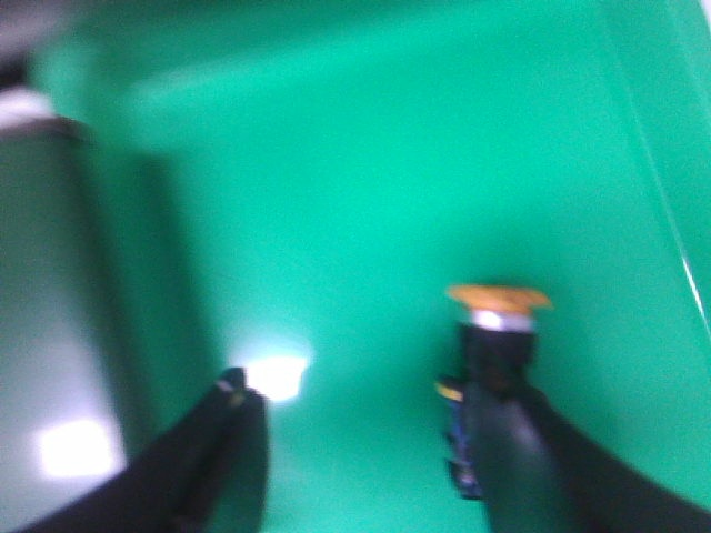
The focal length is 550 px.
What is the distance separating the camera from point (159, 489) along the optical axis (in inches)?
2.77

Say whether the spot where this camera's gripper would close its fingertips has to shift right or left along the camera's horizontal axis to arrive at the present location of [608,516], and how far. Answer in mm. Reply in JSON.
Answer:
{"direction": "right", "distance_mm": 26}

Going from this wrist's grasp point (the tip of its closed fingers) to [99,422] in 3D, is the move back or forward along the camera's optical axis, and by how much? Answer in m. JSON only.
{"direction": "forward", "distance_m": 0.062}

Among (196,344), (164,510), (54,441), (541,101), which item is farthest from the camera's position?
(541,101)

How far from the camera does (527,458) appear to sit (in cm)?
7.6

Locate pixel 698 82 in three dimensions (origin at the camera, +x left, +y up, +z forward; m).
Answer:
(-0.127, 0.063, 0.203)

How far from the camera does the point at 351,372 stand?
9.25 inches

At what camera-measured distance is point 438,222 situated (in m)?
0.24

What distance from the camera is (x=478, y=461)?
0.08m

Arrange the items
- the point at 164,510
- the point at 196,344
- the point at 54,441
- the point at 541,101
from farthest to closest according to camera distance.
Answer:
the point at 541,101 > the point at 196,344 > the point at 54,441 > the point at 164,510

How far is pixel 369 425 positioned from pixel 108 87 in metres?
0.17

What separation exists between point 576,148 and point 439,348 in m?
0.11

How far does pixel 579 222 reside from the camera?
239mm

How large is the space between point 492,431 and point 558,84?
0.20 meters

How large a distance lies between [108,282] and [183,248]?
0.05m

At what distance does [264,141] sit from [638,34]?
0.522 ft

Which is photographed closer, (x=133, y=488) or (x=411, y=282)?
(x=133, y=488)

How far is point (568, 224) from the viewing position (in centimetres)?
23.9

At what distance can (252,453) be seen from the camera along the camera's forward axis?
0.08m

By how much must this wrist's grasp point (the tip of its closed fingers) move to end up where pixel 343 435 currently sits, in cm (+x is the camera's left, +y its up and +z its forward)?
(0.6, -4.5, 11.7)

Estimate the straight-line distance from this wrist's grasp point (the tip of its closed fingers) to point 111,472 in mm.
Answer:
105

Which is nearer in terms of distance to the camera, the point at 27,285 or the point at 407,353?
the point at 27,285

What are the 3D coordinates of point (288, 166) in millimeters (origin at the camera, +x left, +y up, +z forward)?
(28, 39, 243)

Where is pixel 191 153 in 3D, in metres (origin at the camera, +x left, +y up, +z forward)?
(0.070, 0.044, 0.241)

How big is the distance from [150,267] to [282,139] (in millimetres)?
81

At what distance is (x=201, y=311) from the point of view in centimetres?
22.8

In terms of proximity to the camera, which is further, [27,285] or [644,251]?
[644,251]
